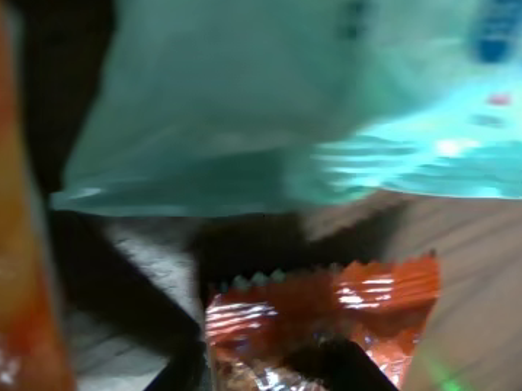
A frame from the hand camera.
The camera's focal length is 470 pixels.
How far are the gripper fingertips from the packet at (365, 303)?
24 mm
